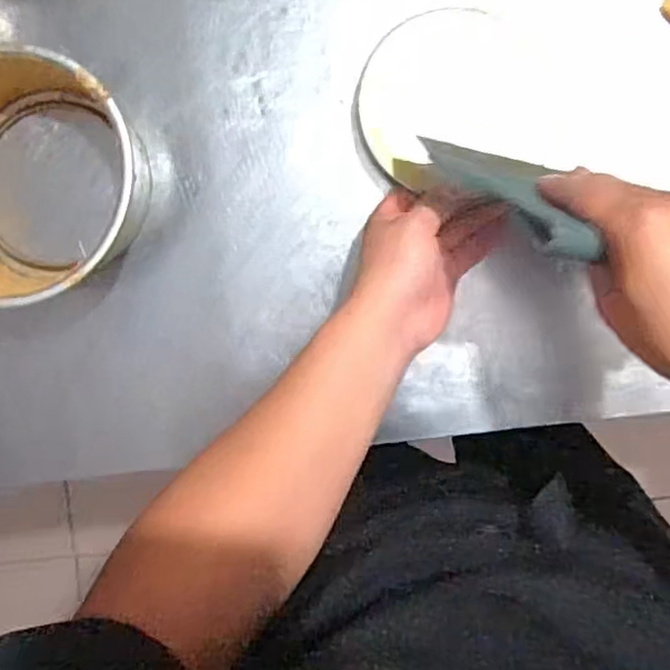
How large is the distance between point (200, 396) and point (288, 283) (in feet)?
0.34

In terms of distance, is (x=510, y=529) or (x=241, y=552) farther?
(x=510, y=529)

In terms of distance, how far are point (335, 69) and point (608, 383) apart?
0.939 feet

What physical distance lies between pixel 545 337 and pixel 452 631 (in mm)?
196

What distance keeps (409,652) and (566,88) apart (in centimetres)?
35.8

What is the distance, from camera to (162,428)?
47.5 cm

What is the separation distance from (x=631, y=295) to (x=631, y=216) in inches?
1.38

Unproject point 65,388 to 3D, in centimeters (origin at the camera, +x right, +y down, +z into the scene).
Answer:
(-19.7, 3.6, 47.3)

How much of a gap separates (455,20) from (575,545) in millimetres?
338

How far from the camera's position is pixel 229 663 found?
31.8 cm

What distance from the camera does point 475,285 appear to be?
0.46 meters

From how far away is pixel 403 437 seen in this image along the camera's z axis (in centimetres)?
45.8

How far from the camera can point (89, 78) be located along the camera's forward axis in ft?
1.21

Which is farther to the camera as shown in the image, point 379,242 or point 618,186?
point 379,242

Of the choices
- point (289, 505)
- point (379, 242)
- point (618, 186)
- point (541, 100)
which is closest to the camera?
point (618, 186)

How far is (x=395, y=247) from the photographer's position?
0.38 meters

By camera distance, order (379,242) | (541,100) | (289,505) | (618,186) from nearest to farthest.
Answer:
(618,186) → (289,505) → (379,242) → (541,100)

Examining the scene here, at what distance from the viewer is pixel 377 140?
0.42 meters

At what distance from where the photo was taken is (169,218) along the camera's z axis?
455mm

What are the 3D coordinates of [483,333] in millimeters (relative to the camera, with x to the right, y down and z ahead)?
(103, -4, 460)

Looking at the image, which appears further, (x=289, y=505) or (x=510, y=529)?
(x=510, y=529)

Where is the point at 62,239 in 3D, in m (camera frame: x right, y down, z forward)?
(-0.202, -0.072, 0.463)

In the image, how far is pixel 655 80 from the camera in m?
0.43
